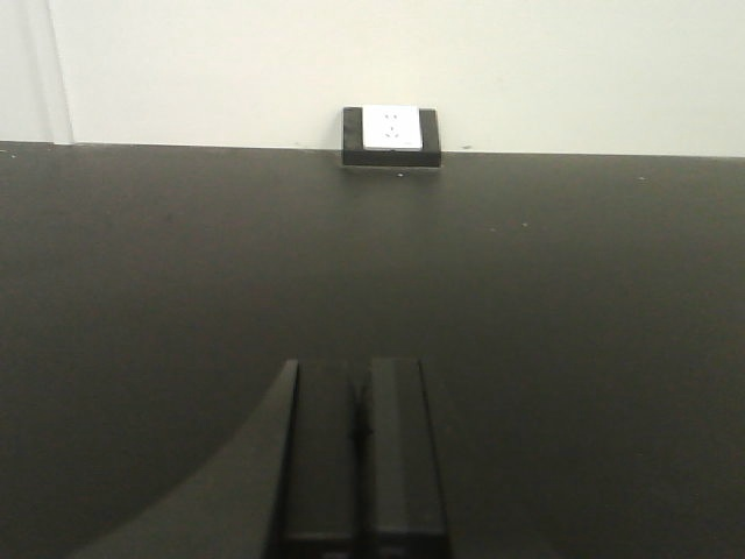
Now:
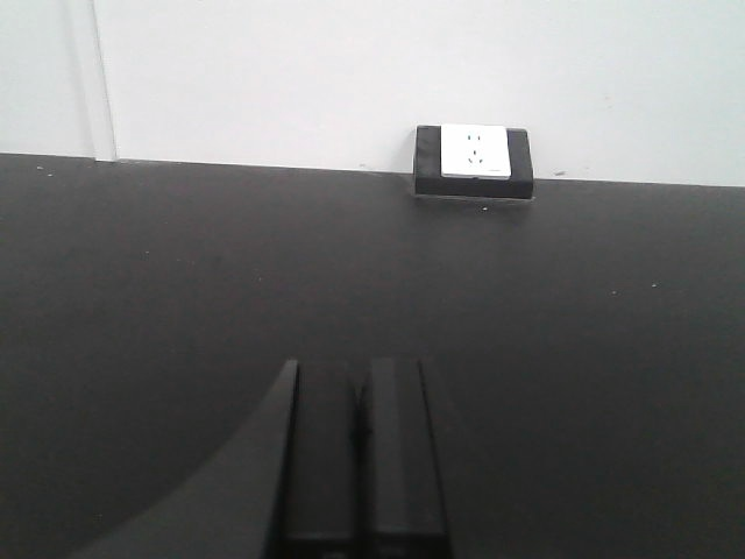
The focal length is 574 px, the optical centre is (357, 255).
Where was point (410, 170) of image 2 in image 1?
[338, 146]
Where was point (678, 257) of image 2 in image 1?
[550, 205]
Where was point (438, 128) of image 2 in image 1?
[360, 109]
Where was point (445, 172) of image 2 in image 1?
[367, 146]
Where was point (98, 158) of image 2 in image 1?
[56, 142]
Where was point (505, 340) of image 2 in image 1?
[404, 263]
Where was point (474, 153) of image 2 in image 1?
[391, 129]
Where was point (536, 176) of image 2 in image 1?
[445, 148]
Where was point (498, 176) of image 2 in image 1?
[412, 148]
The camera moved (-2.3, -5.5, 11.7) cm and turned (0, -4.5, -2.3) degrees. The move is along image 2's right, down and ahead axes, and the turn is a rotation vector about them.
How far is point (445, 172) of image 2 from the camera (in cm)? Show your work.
Same point in image 1: (367, 146)
Lens distortion: small
Corrected for the turn = (367, 146) rotated by (0, 4.5, 2.3) degrees = (417, 147)
Disparity in x = 417 − 445 = -28 px
Pixels from centre = 417 − 357 = 60 px
Depth = (focal length × move right − pixels from centre × move ahead) ÷ disparity = (574 × (-2.3) − 60 × 11.7) ÷ (-28) = (-1320.2 − 702) ÷ (-28) = -2022.2 ÷ (-28) = 72.2 cm
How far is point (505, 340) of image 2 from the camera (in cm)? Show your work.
Same point in image 1: (404, 263)
Lens distortion: small
Corrected for the turn = (404, 263) rotated by (0, 4.5, 2.3) degrees = (449, 266)
Disparity in y = 266 − 340 = -74 px
Pixels from centre = 266 − 255 = 11 px
Depth = (focal length × move down − pixels from centre × move ahead) ÷ disparity = (574 × (-5.5) − 11 × 11.7) ÷ (-74) = (-3157 − 128.7) ÷ (-74) = -3285.7 ÷ (-74) = 44.4 cm
